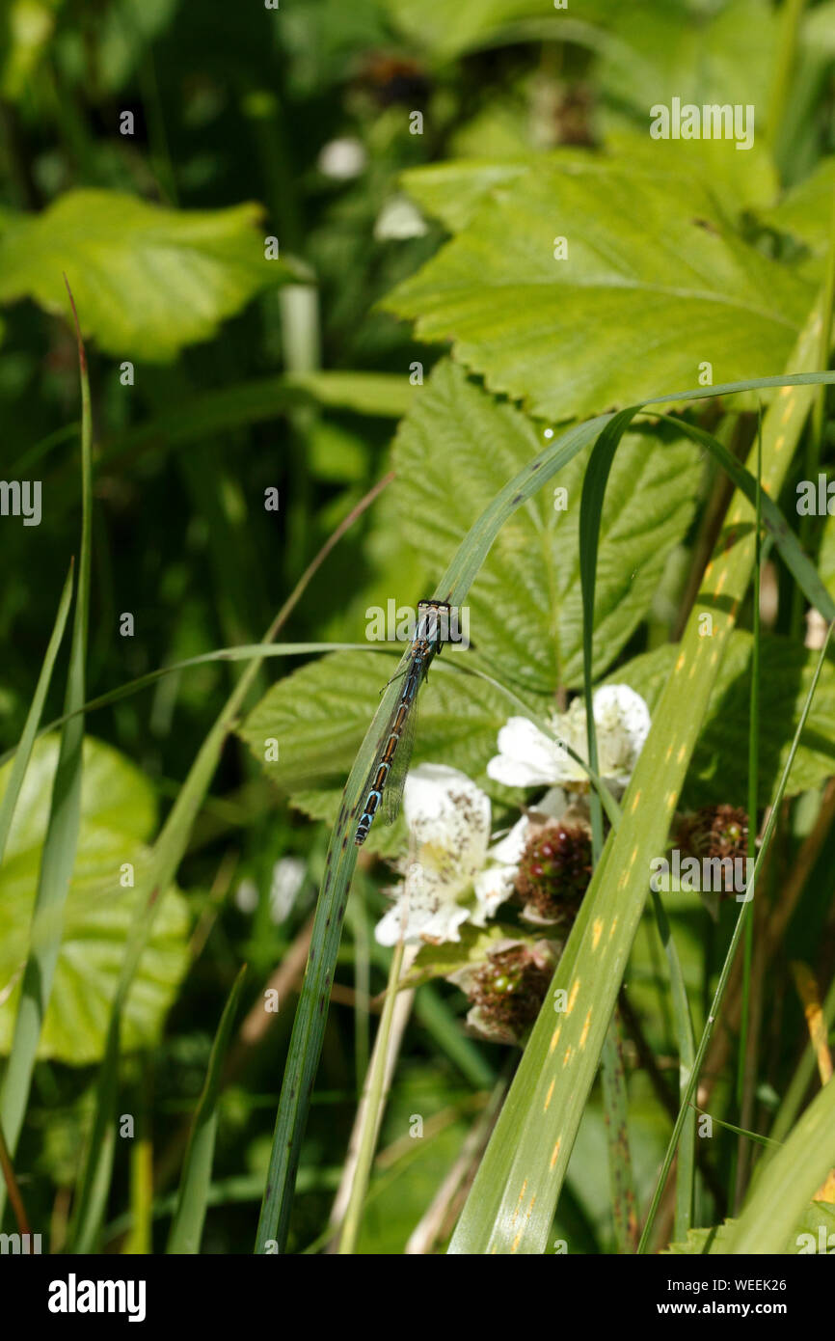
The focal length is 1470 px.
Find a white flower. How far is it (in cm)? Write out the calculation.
Pixel: (446, 860)
Endpoints: (437, 943), (457, 770)
Span in pixels = sqrt((457 - 437)**2 + (943 - 770)**2) = 174 px
True span ~ 2.4 cm
Distance from the camera = focal length * true span / span in pixels = 1470 * 2.4 / 174 = 20.3 cm
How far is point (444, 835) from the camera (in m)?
0.20
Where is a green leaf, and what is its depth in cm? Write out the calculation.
Pixel: (604, 289)
Endpoints: (394, 289), (808, 302)
Span in pixels = sqrt((808 - 394)**2 + (302 - 289)**2) = 414 px
True span ~ 7.1 cm
Distance from the camera = focal length * true span / span in pixels = 1470 * 7.1 / 414 = 25.2 cm
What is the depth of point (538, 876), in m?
0.19
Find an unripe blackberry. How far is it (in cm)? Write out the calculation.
Pixel: (555, 872)
Endpoints: (546, 921), (564, 824)
Span in pixels = sqrt((564 - 546)**2 + (921 - 824)**2) = 99 px
True span ~ 1.3 cm
Distance from the camera = focal length * true span / span in pixels = 1470 * 1.3 / 99 = 19.3 cm
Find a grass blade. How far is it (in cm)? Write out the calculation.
Pixel: (618, 889)
Endpoints: (498, 1251), (813, 313)
Span in pixels = sqrt((813 - 498)**2 + (1251 - 313)**2) = 989 px
True span ~ 11.8 cm
Distance from the camera = focal length * true span / span in pixels = 1470 * 11.8 / 989 = 17.5 cm
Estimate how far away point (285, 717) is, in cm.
21.9
